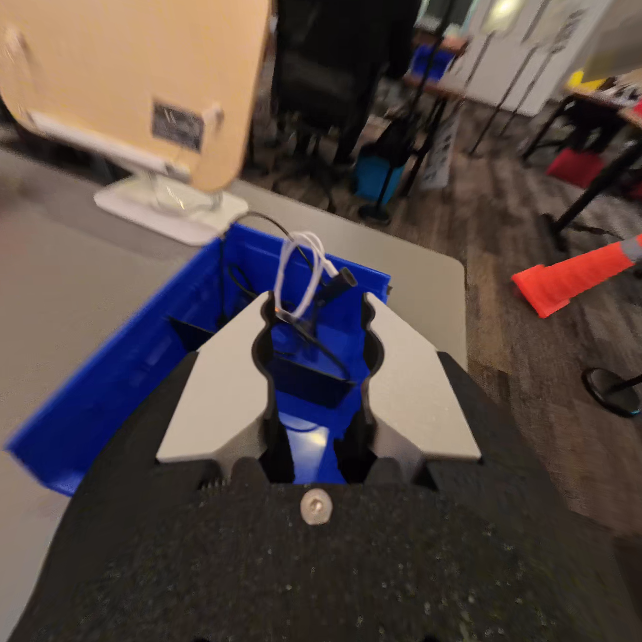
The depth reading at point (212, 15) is 29.2 centimeters.
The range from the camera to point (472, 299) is 154.1 centimeters.
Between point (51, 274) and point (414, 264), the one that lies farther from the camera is point (414, 264).
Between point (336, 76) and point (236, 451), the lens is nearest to point (236, 451).
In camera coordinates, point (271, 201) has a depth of 57.0 centimeters.
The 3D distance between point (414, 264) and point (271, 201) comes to 32.5 centimeters.
